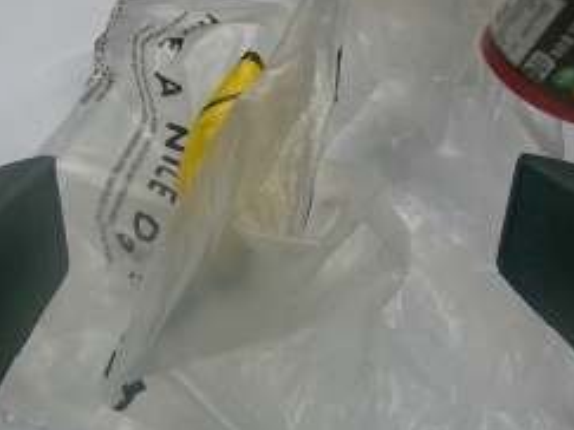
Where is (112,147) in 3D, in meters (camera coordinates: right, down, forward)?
(-0.083, -0.032, 0.235)

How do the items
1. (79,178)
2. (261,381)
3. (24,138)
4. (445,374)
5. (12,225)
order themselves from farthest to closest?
(24,138) > (79,178) > (445,374) > (261,381) > (12,225)

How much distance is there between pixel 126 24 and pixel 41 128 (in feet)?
0.245

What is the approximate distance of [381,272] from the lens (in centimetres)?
13.9

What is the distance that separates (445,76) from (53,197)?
0.268 metres

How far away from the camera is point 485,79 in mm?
292

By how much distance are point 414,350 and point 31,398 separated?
140 millimetres

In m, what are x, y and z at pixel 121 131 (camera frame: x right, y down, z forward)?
(-0.081, -0.041, 0.245)

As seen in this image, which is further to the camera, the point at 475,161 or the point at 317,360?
the point at 475,161

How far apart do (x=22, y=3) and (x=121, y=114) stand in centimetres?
16.1

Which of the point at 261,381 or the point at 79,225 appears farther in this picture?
the point at 79,225

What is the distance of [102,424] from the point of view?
181 mm

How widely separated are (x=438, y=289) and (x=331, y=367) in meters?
0.073

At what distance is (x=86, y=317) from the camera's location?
0.200 meters

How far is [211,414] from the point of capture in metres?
0.116

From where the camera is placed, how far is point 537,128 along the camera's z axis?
0.876 ft

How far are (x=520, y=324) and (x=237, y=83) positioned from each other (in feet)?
0.458

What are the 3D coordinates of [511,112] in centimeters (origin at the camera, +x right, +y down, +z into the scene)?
(11.7, -5.4, 27.6)

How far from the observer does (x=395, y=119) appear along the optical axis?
31.6 centimetres

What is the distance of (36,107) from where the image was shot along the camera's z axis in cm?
28.3

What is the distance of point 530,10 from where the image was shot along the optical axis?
18.7 centimetres

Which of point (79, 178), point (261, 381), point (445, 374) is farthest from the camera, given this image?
point (79, 178)

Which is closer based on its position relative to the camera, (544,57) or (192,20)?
(544,57)
